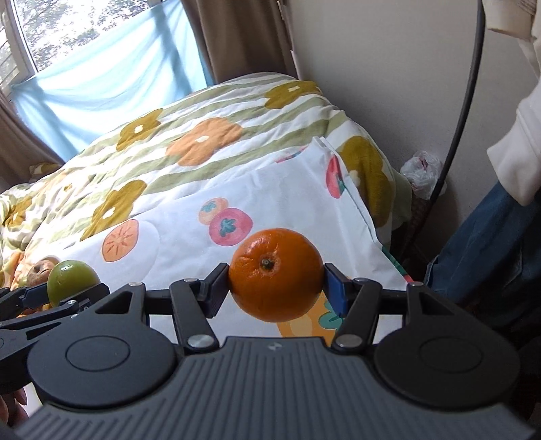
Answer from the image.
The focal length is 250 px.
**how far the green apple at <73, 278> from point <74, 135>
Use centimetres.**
I'd say 169.2 centimetres.

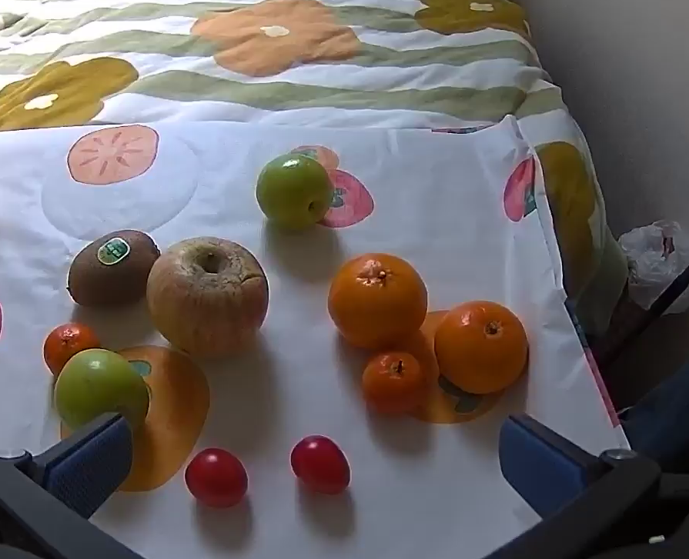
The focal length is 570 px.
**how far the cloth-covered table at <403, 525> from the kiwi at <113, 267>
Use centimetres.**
I'd say 23.5 centimetres.

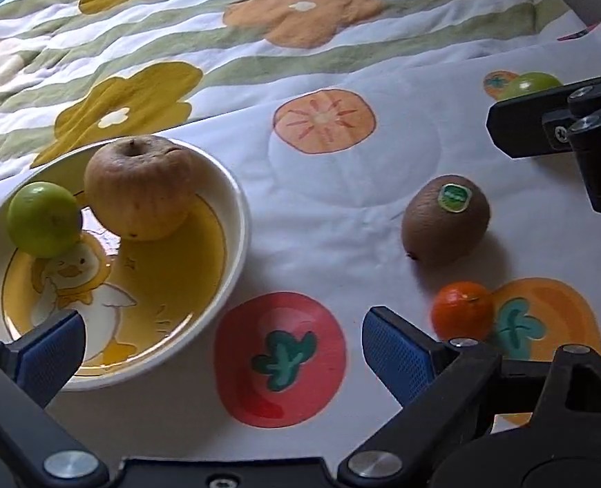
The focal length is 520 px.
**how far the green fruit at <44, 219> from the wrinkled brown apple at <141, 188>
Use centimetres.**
I'd say 7.7 centimetres.

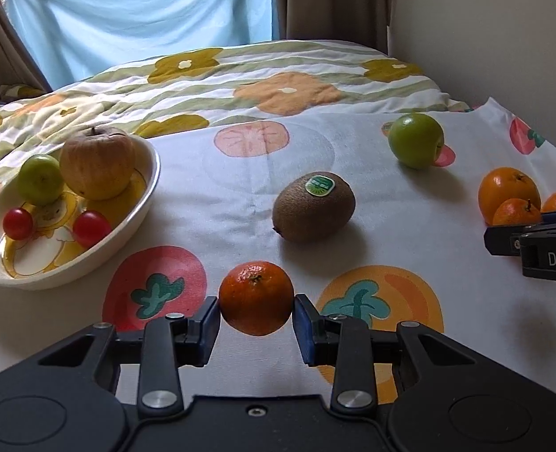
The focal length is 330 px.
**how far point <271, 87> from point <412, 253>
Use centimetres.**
I'd say 76.7 centimetres.

